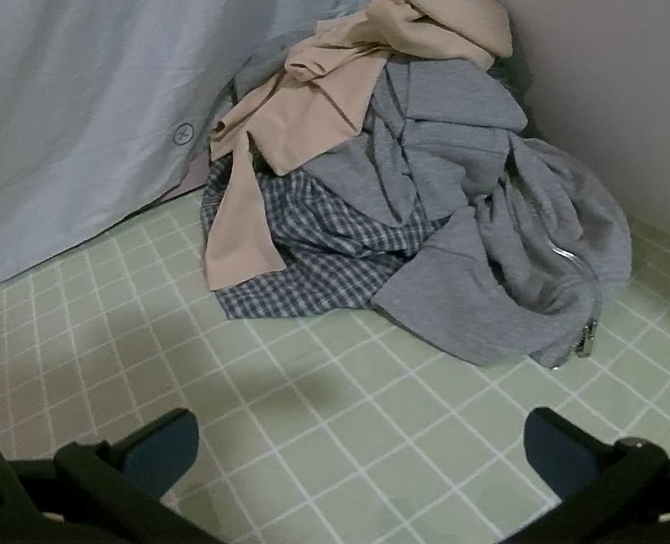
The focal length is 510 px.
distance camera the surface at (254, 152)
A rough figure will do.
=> 0.51 metres
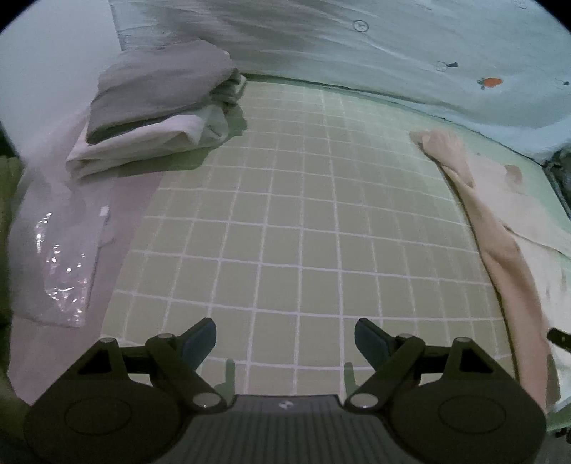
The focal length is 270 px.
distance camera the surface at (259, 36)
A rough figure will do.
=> 0.39 metres
